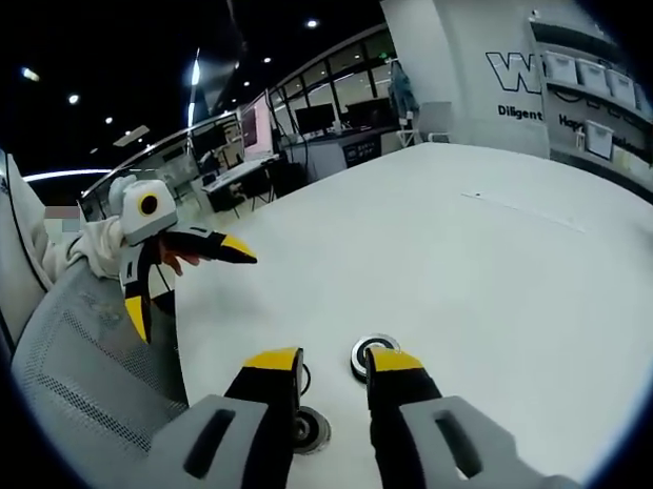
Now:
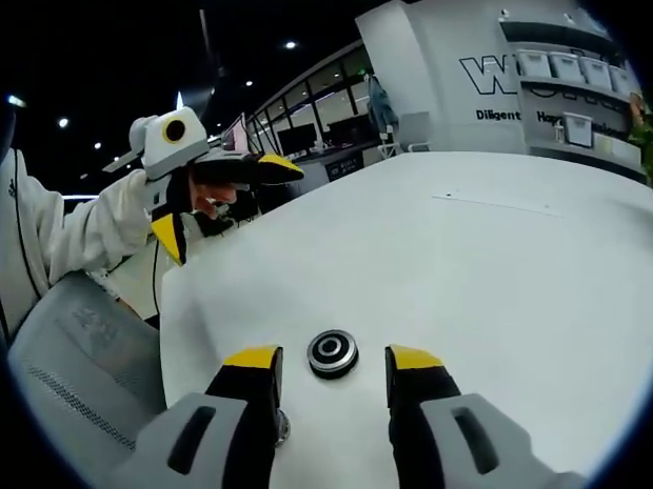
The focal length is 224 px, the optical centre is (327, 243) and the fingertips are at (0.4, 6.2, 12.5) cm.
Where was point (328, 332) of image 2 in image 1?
[370, 336]
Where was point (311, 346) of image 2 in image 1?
[355, 349]
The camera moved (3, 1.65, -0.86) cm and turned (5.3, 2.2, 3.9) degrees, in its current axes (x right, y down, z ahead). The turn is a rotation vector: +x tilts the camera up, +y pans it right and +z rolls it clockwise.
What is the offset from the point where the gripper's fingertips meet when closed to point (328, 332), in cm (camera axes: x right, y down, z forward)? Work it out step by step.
In image 1: (370, 336)
Lens distortion: too large to triangulate
Depth by eye ≈ 18.5 cm
Right of the camera ≈ 0.1 cm
Down from the camera ≈ 7.9 cm
Offset = (right, down, depth) − fingertips = (0.1, 7.9, 18.5) − (0.4, 6.2, 12.5) = (-0.3, 1.7, 6.0) cm
Between the fingers? no
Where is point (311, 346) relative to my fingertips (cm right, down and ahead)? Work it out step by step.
In image 1: (355, 349)
Lens distortion: too large to triangulate
Depth by eye ≈ 17.6 cm
Right of the camera ≈ -1.4 cm
Down from the camera ≈ 8.8 cm
Offset = (right, down, depth) − fingertips = (-1.4, 8.8, 17.6) − (0.4, 6.2, 12.5) = (-1.8, 2.6, 5.1) cm
Between the fingers? no
